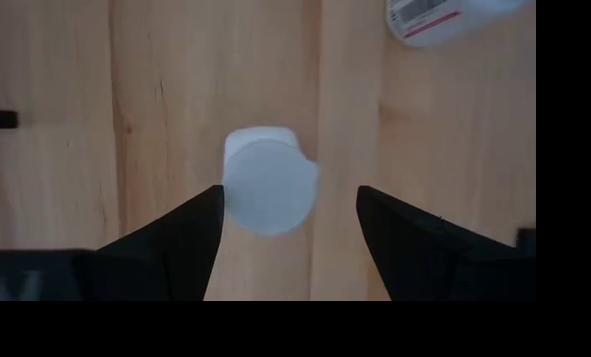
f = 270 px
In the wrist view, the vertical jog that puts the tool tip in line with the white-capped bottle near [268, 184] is six millimetres up.
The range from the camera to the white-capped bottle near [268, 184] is one hundred nine millimetres.
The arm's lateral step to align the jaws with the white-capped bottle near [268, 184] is eleven millimetres to the left.
